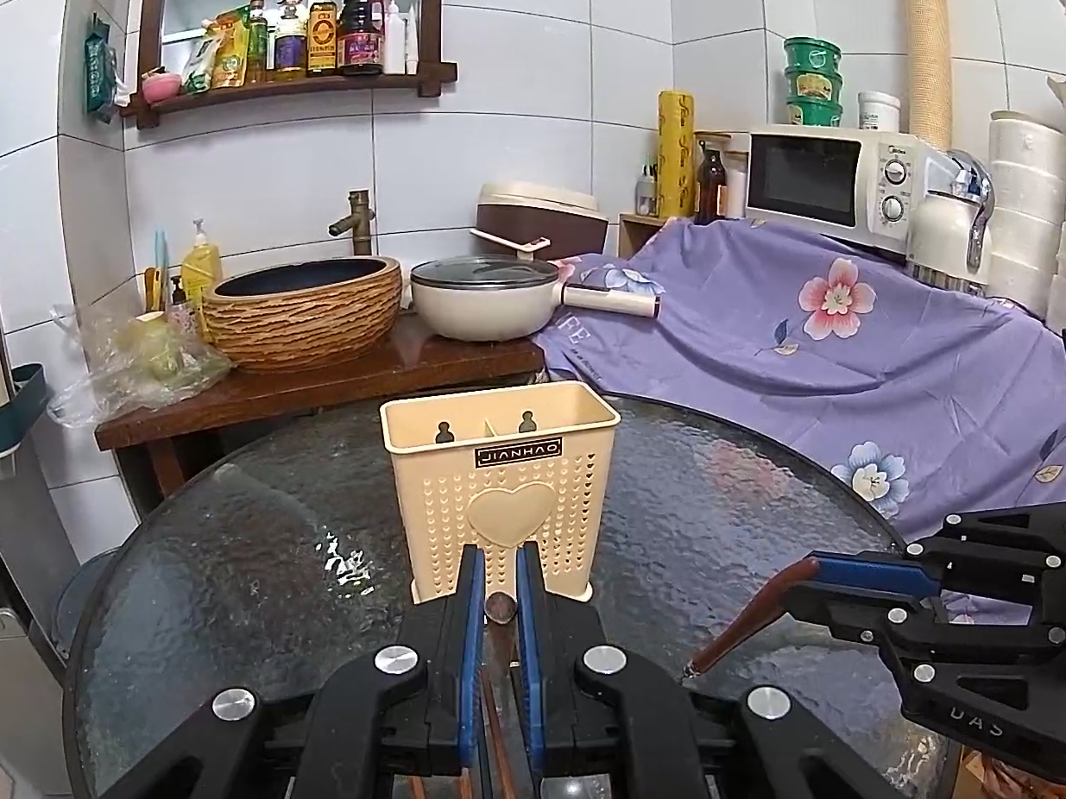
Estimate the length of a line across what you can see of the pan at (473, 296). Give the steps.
Actual size ≈ 44.2 cm
Edge pixels: (413, 298), (658, 298)
Apparent size = 658 - 413 = 245 px
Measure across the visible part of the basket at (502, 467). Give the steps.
Actual size ≈ 13.2 cm
Edge pixels: (400, 509), (605, 487)
Apparent size = √((605 - 400)² + (509 - 487)²) = 206 px
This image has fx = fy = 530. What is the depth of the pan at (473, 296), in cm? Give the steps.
Distance from the camera = focal length × actual size / apparent size = 530 × 44.2 / 245 = 95.6 cm
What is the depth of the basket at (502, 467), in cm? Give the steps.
Distance from the camera = focal length × actual size / apparent size = 530 × 13.2 / 206 = 34.0 cm
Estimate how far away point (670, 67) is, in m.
1.28
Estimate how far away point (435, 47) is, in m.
1.00
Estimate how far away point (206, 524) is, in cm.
47.2
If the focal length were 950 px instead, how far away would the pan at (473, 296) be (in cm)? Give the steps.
Distance from the camera = focal length × actual size / apparent size = 950 × 44.2 / 245 = 171.4 cm
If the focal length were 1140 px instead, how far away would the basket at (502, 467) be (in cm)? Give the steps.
Distance from the camera = focal length × actual size / apparent size = 1140 × 13.2 / 206 = 73.0 cm
